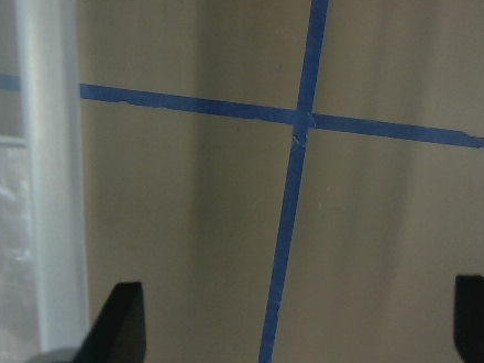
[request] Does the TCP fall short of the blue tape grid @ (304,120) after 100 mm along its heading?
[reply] yep
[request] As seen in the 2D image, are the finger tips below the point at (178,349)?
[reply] nope
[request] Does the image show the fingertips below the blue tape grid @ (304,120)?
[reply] yep
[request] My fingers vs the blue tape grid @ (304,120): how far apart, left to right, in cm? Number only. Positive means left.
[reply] -1.7
